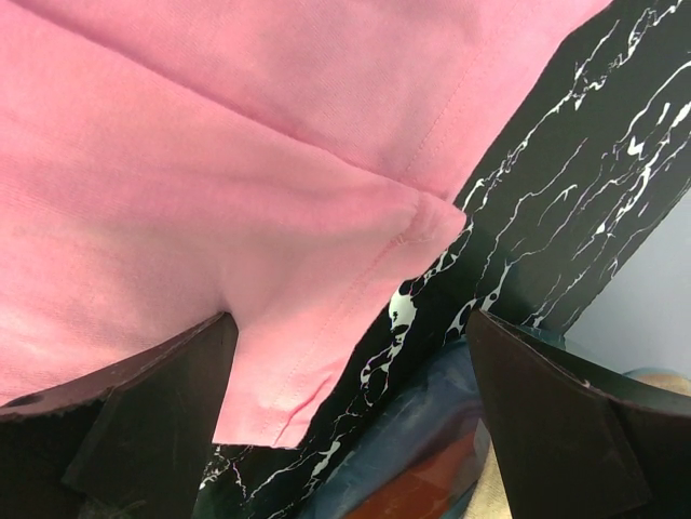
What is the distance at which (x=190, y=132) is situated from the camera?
10.7 cm

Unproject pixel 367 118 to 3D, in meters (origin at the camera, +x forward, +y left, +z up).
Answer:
(0.130, -0.006, 0.045)

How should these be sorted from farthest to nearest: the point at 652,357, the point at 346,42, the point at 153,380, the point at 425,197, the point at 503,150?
the point at 652,357
the point at 503,150
the point at 425,197
the point at 346,42
the point at 153,380

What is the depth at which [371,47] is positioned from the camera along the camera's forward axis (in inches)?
4.70

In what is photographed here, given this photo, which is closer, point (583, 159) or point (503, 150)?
point (503, 150)

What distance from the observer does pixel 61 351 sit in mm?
124

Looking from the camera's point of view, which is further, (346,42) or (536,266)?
(536,266)

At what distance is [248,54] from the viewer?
0.105 meters

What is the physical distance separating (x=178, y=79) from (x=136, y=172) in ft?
0.083

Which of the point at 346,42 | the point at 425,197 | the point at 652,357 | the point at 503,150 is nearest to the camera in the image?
the point at 346,42

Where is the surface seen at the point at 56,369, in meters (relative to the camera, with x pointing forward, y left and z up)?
(0.127, 0.089, -0.032)

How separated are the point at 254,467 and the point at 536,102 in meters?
0.213

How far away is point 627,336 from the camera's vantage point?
12.56 inches

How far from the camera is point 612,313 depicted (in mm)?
314

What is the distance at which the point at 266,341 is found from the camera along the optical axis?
0.521 ft

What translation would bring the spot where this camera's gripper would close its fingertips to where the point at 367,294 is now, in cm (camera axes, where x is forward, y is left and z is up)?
(1.8, -0.9, 0.7)

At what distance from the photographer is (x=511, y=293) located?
24.2cm

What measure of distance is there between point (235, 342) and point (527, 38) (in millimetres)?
147

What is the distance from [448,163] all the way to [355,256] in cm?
4.8

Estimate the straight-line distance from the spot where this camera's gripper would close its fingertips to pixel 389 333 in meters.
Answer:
0.062

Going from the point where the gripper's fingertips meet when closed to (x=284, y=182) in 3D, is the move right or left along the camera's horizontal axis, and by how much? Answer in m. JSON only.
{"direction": "left", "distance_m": 0.018}

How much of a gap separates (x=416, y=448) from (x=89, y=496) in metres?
0.166

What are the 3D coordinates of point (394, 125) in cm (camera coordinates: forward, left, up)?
(13.6, -1.4, 4.4)

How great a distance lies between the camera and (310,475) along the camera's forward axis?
0.807 ft

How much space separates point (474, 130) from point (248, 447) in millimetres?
172

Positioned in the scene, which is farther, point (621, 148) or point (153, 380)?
point (621, 148)

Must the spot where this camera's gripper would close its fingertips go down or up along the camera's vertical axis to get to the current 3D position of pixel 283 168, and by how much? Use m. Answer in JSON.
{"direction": "up", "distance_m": 0.047}
